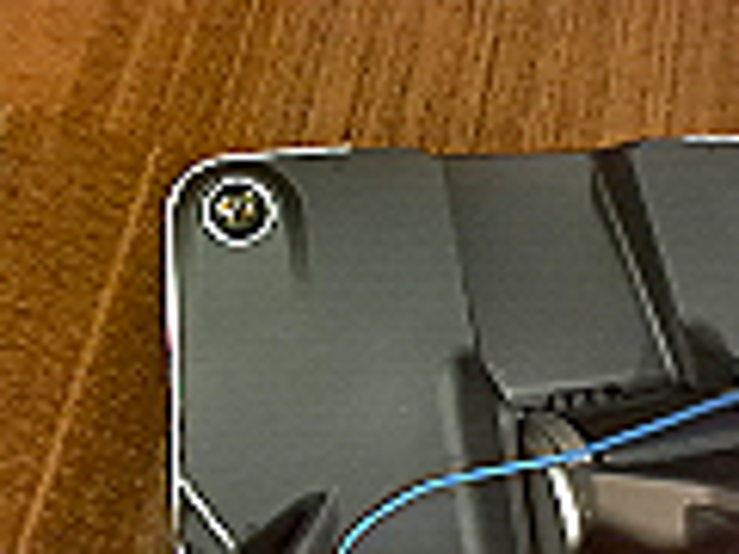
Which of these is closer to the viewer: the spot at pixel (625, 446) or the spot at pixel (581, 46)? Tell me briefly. The spot at pixel (625, 446) sits closer.
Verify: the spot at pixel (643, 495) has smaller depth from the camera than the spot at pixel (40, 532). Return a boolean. True
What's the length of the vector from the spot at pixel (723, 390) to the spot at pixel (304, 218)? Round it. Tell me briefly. About 37 cm, straight-line.
